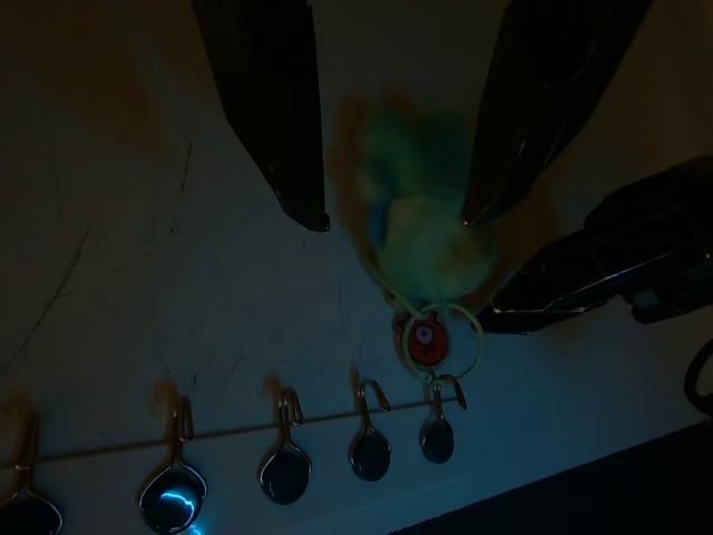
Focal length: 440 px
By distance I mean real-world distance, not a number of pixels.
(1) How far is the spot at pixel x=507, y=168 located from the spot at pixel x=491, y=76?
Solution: 2.1 centimeters.
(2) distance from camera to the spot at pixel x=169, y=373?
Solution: 16.8 centimeters.
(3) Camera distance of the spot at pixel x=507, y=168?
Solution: 8.7 centimeters.
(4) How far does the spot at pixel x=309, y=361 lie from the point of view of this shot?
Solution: 19.9 centimeters.
